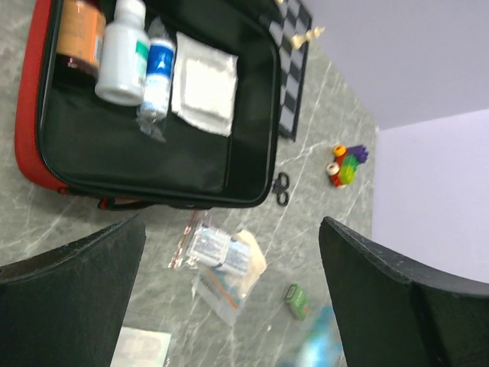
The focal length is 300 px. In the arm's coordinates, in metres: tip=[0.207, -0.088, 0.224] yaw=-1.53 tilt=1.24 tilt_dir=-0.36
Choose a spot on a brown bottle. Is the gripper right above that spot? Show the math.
Brown bottle: pixel (80, 38)
Going straight down, the gripper lands at: (72, 227)
Error right in the image ≈ -0.032 m (measured in the arm's xy plane; from this camera angle, the point appears right of the landing spot)
Error up in the image ≈ 0.158 m
Image right, in the arm's axes = (cos(yaw), sin(yaw)) = (cos(-1.53), sin(-1.53)) = (0.041, -0.999)
Image up, in the arm's axes = (-sin(yaw), cos(yaw)) = (0.999, 0.041)
Move = error right · image right + error up · image up = -0.032 · (0.041, -0.999) + 0.158 · (0.999, 0.041) = (0.157, 0.038) m
New position = tip + move = (0.207, -0.088) + (0.157, 0.038) = (0.364, -0.050) m
Length of the move = √(0.157² + 0.038²) = 0.162 m
Lined up (within 0.02 m)? 0.162 ≥ 0.02, so no
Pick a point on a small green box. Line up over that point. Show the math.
Small green box: pixel (296, 298)
Going straight down, the gripper lands at: (72, 227)
Error right in the image ≈ 0.369 m
Error up in the image ≈ -0.111 m
Image right, in the arm's axes = (cos(yaw), sin(yaw)) = (cos(-1.53), sin(-1.53)) = (0.041, -0.999)
Image up, in the arm's axes = (-sin(yaw), cos(yaw)) = (0.999, 0.041)
Move = error right · image right + error up · image up = 0.369 · (0.041, -0.999) + (-0.111) · (0.999, 0.041) = (-0.096, -0.373) m
New position = tip + move = (0.207, -0.088) + (-0.096, -0.373) = (0.111, -0.461) m
Length of the move = √((-0.096)² + (-0.373)²) = 0.385 m
Lined up before the move (within 0.02 m)? 0.385 ≥ 0.02, so no
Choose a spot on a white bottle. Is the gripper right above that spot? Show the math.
White bottle: pixel (119, 86)
Going straight down, the gripper lands at: (72, 227)
Error right in the image ≈ 0.006 m
Error up in the image ≈ 0.131 m
Image right, in the arm's axes = (cos(yaw), sin(yaw)) = (cos(-1.53), sin(-1.53)) = (0.041, -0.999)
Image up, in the arm's axes = (-sin(yaw), cos(yaw)) = (0.999, 0.041)
Move = error right · image right + error up · image up = 0.006 · (0.041, -0.999) + 0.131 · (0.999, 0.041) = (0.131, -0.001) m
New position = tip + move = (0.207, -0.088) + (0.131, -0.001) = (0.338, -0.089) m
Length of the move = √(0.131² + (-0.001)²) = 0.131 m
Lined up (within 0.02 m)? 0.131 ≥ 0.02, so no
